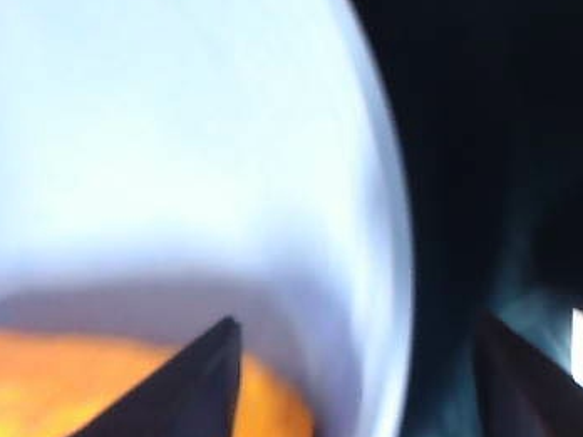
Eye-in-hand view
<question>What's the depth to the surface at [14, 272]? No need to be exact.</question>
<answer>22 cm</answer>
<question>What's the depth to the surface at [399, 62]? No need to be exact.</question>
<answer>14 cm</answer>
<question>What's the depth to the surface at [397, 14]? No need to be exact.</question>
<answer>14 cm</answer>
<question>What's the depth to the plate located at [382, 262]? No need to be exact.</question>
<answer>14 cm</answer>
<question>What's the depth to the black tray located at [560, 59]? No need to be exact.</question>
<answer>12 cm</answer>
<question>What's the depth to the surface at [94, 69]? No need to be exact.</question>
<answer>18 cm</answer>
